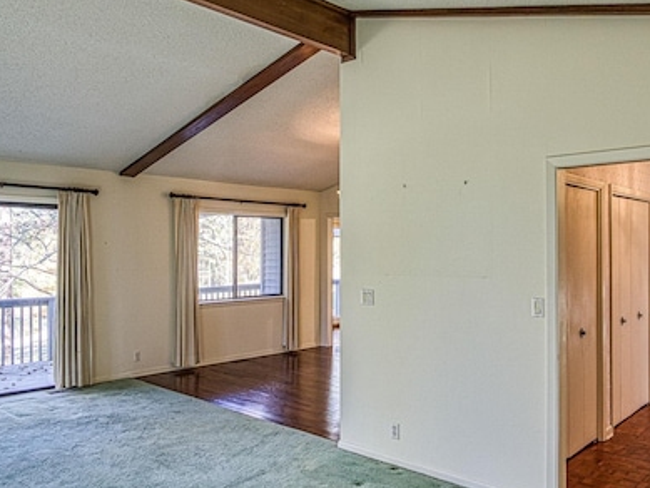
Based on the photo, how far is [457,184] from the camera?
152 inches

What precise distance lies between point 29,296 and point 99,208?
1.26 metres

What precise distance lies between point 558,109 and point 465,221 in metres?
0.90

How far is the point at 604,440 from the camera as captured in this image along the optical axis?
4602 mm

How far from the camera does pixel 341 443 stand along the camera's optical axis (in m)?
4.50

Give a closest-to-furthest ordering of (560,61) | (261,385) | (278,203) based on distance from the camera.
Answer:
1. (560,61)
2. (261,385)
3. (278,203)

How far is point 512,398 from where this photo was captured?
3582mm

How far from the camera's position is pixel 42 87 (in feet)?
15.5

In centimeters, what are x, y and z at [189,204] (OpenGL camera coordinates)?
(-174, 51, -743)

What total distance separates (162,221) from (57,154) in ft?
5.24

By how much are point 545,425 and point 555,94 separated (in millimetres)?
1960

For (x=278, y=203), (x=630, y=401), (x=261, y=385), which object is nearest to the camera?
(x=630, y=401)

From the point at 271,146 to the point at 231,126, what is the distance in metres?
0.84

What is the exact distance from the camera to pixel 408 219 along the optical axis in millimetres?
4113

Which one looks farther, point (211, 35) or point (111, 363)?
point (111, 363)

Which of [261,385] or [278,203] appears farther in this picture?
[278,203]

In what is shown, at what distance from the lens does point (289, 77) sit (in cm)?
521

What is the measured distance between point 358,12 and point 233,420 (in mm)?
3590

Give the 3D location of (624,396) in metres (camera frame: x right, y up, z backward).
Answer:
(2.61, -1.33, -5.06)

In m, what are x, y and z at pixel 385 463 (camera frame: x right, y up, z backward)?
(0.43, -1.56, -4.17)

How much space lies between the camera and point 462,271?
382cm

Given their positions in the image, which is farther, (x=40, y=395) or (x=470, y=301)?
(x=40, y=395)

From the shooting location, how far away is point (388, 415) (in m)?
4.24
